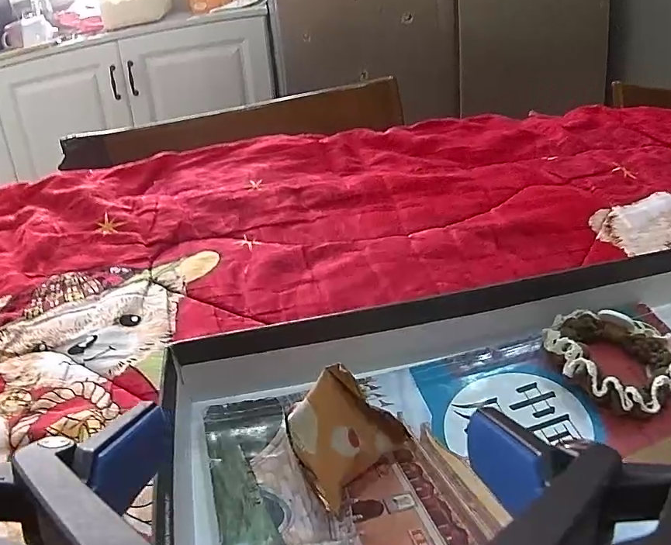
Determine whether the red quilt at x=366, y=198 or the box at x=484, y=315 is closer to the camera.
That's the box.
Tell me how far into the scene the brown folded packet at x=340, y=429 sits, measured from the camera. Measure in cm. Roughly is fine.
22 cm.
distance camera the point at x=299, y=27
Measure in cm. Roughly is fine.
About 129 cm.
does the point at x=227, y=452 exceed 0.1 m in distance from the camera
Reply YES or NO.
YES.
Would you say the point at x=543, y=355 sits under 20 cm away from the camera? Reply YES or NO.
NO.
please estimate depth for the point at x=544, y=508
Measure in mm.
About 80 mm.
